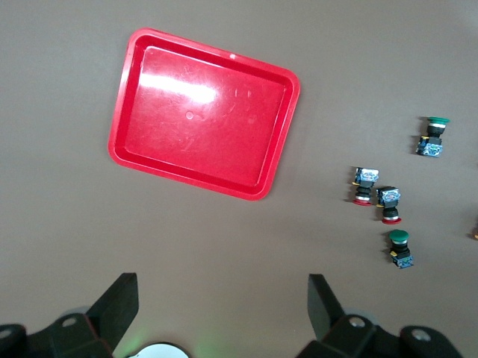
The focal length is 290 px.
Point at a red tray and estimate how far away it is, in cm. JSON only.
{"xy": [203, 115], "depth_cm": 58.5}
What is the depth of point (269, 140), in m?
0.60
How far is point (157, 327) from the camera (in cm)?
68.2
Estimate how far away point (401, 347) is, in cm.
9.6
